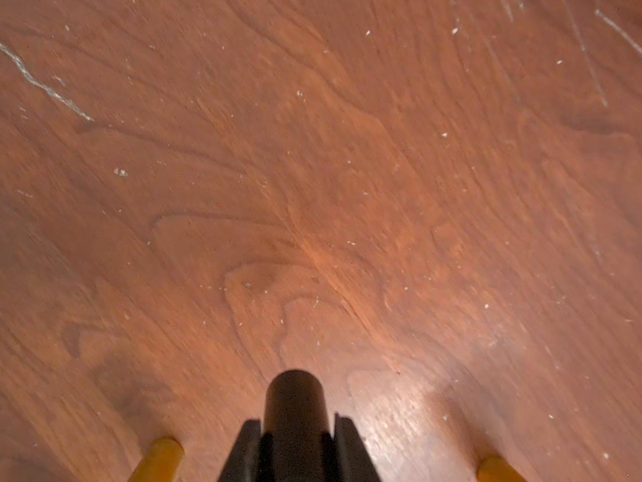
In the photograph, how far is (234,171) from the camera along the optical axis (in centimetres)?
16.3

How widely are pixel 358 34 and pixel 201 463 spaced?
20.7cm

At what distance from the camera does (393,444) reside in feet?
0.583

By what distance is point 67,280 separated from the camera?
0.509ft

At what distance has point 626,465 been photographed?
0.641 feet

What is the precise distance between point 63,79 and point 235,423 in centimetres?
17.1

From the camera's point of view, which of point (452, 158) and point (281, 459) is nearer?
point (281, 459)

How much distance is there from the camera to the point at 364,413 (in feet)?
0.574

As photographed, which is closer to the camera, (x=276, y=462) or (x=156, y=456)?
(x=276, y=462)

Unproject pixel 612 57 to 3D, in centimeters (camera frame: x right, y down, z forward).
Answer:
(14.9, -8.9, 18.6)

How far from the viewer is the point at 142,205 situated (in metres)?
0.158

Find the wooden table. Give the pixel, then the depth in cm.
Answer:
(295, 155), 16.6 cm

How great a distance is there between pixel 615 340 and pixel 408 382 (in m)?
0.113

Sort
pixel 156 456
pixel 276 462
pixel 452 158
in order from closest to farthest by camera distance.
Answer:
1. pixel 276 462
2. pixel 156 456
3. pixel 452 158

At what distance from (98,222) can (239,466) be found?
0.131 m

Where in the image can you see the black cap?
(294,405)

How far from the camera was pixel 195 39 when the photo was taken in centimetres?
15.8

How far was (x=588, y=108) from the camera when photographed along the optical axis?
0.185 m

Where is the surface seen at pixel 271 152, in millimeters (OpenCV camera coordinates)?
(-24, -40, 165)
